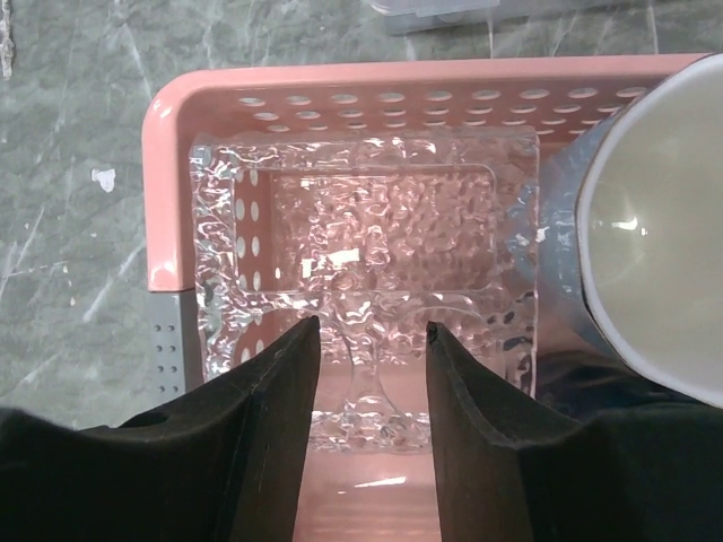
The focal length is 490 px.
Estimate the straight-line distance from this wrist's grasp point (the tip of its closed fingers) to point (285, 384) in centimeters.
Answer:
5.0

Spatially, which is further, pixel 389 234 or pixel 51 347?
pixel 51 347

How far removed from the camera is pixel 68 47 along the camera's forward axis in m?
0.234

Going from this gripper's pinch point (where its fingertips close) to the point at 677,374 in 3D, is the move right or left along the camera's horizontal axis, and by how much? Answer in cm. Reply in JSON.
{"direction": "right", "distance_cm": 7.2}

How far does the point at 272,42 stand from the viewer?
22.5 cm

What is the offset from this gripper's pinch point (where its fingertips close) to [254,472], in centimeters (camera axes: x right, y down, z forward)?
(-2.0, 1.5, -6.8)

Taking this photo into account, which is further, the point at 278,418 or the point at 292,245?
the point at 292,245

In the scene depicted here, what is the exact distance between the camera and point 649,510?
0.028 metres

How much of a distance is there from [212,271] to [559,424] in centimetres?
11.8

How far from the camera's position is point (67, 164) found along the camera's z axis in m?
0.239

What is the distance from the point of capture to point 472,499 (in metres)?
0.064

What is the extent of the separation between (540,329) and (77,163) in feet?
0.759

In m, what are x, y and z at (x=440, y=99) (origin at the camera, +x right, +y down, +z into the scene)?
(0.025, -0.054, 0.153)

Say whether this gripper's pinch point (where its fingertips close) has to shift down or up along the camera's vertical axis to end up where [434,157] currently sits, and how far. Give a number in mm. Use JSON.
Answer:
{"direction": "up", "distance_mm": 51}

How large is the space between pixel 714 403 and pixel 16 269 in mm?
287

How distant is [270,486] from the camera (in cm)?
9.1

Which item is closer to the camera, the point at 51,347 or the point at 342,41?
the point at 342,41

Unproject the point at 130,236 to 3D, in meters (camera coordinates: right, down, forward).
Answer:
(-0.110, -0.016, 0.239)

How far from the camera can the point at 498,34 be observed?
0.704ft

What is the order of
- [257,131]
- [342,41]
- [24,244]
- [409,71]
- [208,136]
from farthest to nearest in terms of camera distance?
[24,244] → [342,41] → [257,131] → [208,136] → [409,71]

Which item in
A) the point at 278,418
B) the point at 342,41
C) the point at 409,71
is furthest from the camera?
the point at 342,41

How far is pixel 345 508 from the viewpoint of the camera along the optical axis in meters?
0.237

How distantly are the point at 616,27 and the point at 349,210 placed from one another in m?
0.144

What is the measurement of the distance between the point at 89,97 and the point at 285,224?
111mm

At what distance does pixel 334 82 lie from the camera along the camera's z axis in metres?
0.141

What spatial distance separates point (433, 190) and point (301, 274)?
72mm

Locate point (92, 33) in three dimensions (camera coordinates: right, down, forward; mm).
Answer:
(-125, -111, 233)
